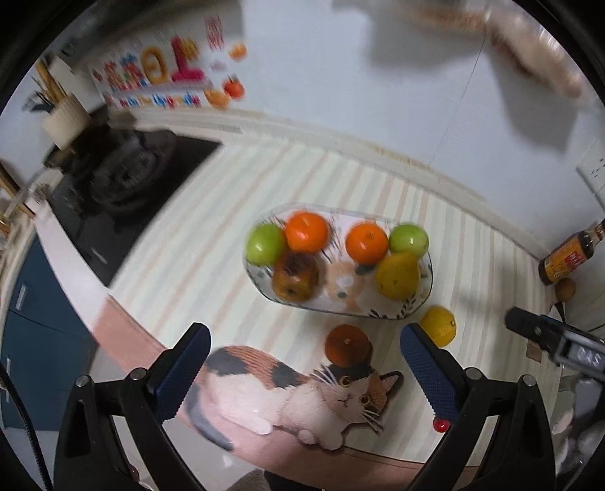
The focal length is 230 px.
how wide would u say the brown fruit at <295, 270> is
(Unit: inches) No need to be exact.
Best guess: 2in.
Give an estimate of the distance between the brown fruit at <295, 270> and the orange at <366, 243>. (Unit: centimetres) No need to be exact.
About 11cm.
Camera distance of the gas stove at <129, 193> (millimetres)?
373mm, roughly.
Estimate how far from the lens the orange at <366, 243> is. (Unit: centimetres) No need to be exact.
30cm.
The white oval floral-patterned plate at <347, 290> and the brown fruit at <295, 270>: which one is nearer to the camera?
The brown fruit, I think.
